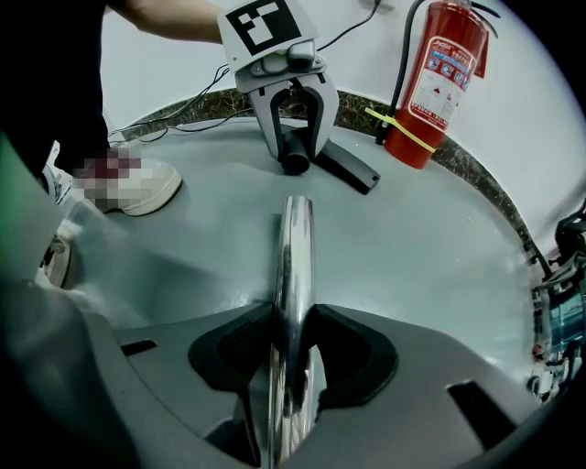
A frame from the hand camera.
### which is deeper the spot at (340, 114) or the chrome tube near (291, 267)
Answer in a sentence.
The spot at (340, 114) is further away.

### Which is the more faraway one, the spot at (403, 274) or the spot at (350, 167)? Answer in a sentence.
The spot at (350, 167) lies farther out.

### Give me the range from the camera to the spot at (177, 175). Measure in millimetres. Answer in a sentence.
The camera is 176mm from the spot at (177, 175).

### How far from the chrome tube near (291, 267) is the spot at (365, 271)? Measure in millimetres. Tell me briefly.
Best guess: 87mm.

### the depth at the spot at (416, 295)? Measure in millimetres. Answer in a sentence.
It's 125mm away.

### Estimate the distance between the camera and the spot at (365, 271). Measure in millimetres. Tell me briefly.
About 138mm from the camera.

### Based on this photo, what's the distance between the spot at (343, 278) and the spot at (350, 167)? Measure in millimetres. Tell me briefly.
Estimated: 164mm.

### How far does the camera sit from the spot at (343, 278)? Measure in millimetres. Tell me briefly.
Maybe 135mm.

